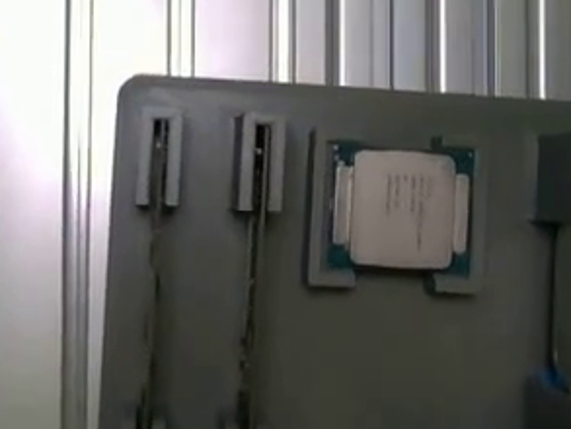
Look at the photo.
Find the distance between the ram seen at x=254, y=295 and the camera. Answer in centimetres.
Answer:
28.7 cm
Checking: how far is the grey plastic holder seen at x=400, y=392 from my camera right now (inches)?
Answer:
11.9 in
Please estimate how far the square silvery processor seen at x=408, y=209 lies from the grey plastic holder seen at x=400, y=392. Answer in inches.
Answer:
2.8 in
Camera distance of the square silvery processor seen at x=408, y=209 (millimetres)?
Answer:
289 mm
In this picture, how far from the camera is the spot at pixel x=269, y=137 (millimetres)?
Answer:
269 mm
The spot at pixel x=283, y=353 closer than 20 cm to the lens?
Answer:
no
